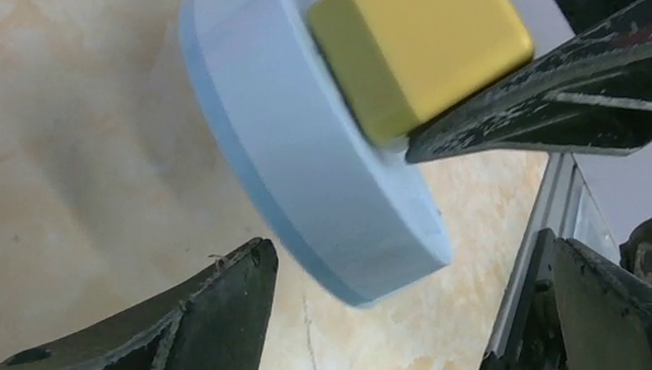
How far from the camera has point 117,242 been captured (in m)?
0.185

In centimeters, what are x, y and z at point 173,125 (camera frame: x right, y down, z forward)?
(-5.5, -2.2, 21.6)

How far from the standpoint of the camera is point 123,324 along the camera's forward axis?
0.093 meters

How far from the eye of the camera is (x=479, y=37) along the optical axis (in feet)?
0.404

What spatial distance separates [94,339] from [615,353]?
86mm

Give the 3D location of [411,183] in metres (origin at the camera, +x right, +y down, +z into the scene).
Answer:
(0.025, -0.001, 0.159)

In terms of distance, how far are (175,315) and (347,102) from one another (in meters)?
0.064

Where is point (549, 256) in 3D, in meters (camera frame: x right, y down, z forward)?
(0.191, 0.061, 0.452)

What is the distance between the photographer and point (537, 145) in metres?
0.149

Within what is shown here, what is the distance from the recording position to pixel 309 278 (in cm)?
24.3

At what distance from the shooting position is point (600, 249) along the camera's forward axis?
23.64 inches

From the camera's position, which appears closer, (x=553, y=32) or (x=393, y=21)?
(x=393, y=21)

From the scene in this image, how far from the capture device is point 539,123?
0.485 ft

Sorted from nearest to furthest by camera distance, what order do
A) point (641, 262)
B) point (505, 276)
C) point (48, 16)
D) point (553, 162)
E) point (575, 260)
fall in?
point (575, 260) < point (48, 16) < point (641, 262) < point (505, 276) < point (553, 162)

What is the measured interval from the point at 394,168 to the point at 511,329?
268mm

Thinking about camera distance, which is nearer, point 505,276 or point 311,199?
point 311,199

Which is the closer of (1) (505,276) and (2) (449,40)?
(2) (449,40)

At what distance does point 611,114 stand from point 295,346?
14.6 cm

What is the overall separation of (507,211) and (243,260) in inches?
14.01

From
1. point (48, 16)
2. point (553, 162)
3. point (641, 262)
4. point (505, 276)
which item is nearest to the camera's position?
point (48, 16)

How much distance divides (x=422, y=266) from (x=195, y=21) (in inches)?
3.20

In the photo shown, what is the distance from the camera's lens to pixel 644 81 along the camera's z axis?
13.7cm

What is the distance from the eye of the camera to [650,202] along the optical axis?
629 millimetres
